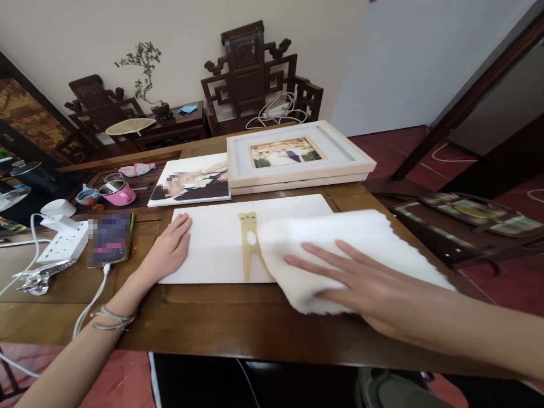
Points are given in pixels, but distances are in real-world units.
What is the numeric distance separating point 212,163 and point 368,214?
1.269 ft

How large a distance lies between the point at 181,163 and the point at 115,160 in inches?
16.80

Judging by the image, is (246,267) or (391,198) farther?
(391,198)

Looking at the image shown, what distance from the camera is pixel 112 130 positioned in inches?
32.21

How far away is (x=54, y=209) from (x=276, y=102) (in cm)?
147.8

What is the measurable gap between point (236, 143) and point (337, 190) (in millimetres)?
287

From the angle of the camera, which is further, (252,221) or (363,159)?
(363,159)

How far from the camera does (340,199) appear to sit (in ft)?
1.351

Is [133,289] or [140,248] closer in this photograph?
[133,289]

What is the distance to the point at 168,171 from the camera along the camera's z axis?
0.462 m

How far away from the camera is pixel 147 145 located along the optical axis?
991 millimetres

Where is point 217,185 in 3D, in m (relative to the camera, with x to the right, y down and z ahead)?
(-0.126, -0.059, 0.421)

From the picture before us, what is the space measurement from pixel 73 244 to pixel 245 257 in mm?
373

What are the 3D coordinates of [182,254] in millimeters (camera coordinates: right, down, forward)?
(-143, 112, 270)

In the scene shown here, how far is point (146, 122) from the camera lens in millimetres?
951

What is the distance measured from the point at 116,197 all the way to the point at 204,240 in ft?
1.103

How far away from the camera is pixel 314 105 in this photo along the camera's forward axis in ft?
3.420

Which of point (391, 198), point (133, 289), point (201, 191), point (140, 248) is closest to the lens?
point (133, 289)

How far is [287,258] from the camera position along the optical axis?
0.271 metres

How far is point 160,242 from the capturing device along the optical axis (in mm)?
258

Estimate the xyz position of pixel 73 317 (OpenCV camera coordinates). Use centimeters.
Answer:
(-30.0, 24.0, 19.1)

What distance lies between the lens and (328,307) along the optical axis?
21.5 cm

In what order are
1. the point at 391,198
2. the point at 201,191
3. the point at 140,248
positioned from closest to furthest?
the point at 140,248 → the point at 201,191 → the point at 391,198
